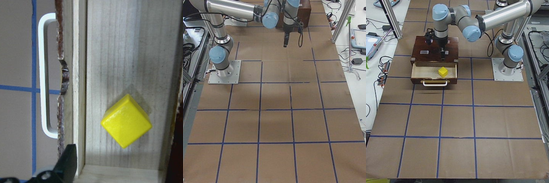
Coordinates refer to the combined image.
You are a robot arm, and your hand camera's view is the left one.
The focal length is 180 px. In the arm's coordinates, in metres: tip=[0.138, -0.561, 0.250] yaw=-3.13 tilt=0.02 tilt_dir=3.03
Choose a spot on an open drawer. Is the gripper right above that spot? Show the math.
Open drawer: pixel (104, 45)
Where the gripper would land: (123, 111)
Gap right in the picture ≈ -0.026 m
Gap up in the picture ≈ 0.081 m
Picture right, in the arm's axes = (cos(yaw), sin(yaw)) = (cos(-3.13), sin(-3.13)) = (-1.000, -0.012)
Picture up, in the arm's axes = (-sin(yaw), cos(yaw)) = (0.012, -1.000)
Move = gap right × picture right + gap up × picture up = -0.026 × (-1.000, -0.012) + 0.081 × (0.012, -1.000) = (0.027, -0.081) m
New position = tip + move = (0.138, -0.561) + (0.027, -0.081) = (0.165, -0.642) m
Distance to move = √(0.027² + (-0.081)²) = 0.085 m
Lined up (within 0.02 m)? 0.085 ≥ 0.02, so no
